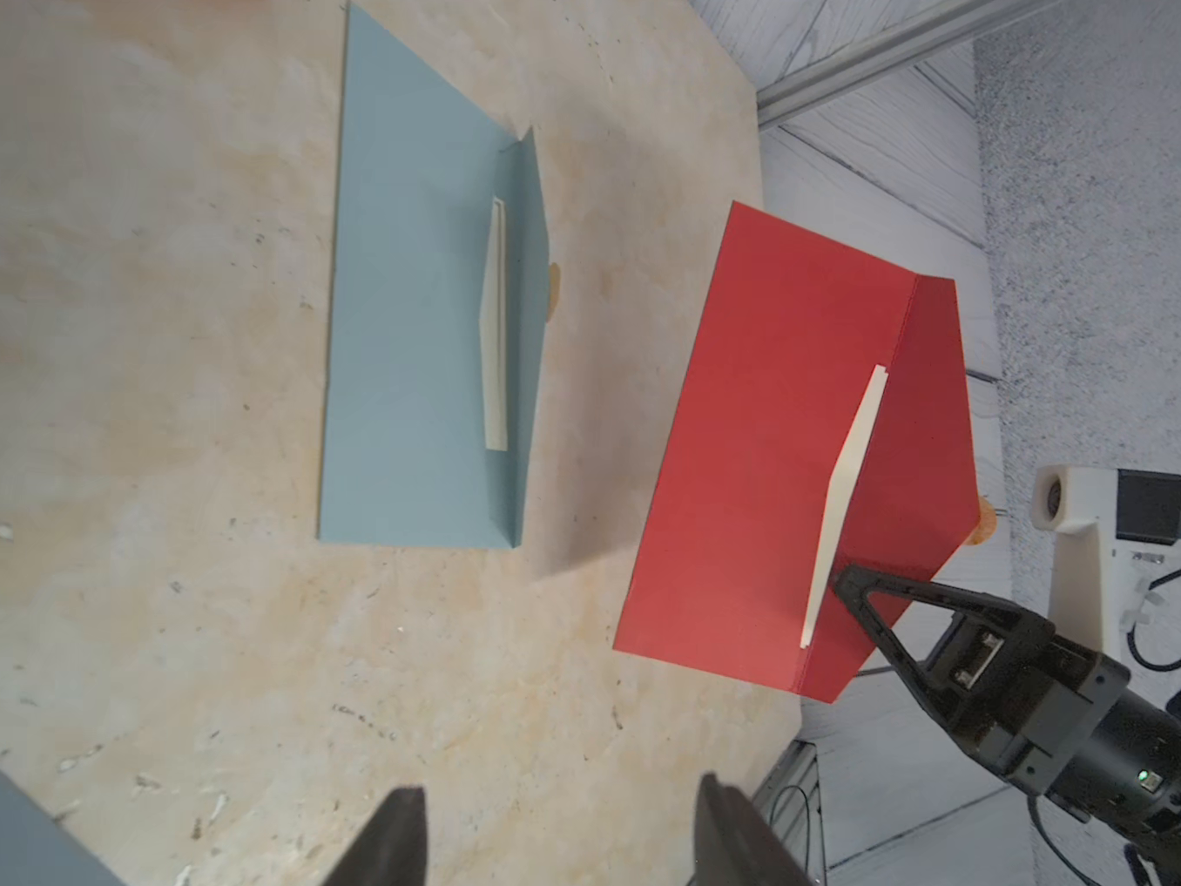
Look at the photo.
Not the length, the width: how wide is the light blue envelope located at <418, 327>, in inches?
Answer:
About 4.2 inches
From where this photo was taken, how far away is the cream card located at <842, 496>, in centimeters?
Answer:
About 29.1 centimeters
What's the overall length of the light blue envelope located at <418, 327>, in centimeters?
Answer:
About 21.9 centimeters
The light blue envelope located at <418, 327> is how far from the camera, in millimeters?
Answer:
About 274 millimeters
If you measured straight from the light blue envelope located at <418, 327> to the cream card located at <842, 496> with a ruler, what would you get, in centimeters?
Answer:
About 22.0 centimeters
